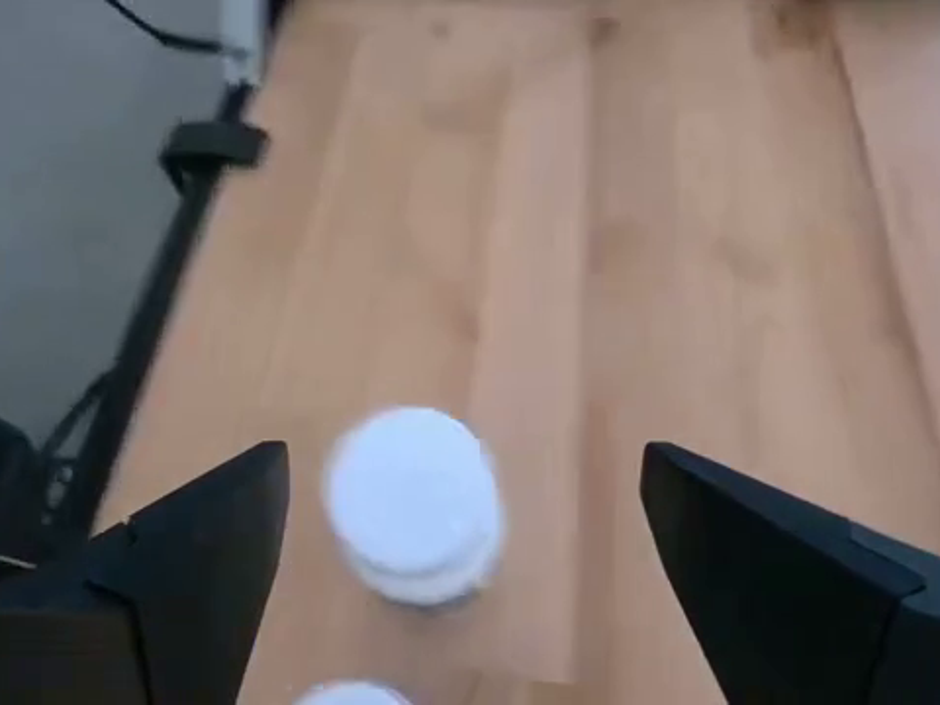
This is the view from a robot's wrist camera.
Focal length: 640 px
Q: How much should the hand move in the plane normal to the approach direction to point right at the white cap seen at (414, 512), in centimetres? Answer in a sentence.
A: Aligning the claw with the white cap seen at (414, 512) in the gripper's own frame takes 1.1 cm to the left and 3.8 cm down.
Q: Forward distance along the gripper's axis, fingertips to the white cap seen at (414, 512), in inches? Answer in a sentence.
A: The gripper's remaining advance to be level with the white cap seen at (414, 512) is 1.6 in.
